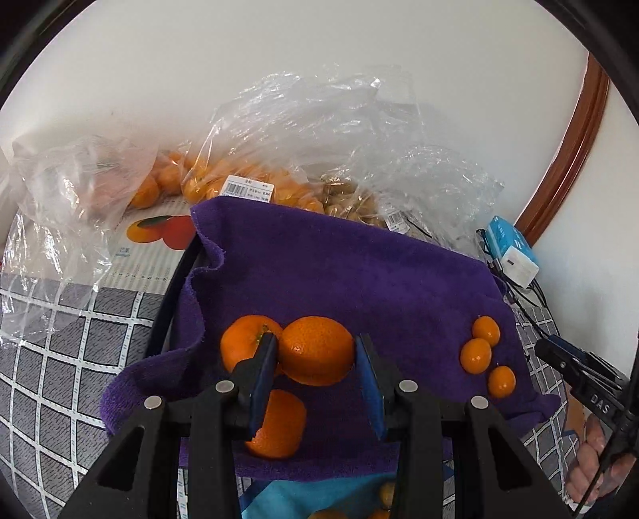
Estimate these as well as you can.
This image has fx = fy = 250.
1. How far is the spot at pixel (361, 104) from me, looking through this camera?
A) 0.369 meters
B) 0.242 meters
B
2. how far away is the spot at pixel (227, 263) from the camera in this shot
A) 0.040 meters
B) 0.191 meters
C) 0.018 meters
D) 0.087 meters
B
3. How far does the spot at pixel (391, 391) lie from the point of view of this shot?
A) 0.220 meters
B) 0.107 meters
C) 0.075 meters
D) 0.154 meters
C
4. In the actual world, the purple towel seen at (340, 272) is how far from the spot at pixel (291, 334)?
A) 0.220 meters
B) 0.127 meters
B
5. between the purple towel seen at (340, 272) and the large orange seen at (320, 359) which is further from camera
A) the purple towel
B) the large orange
A
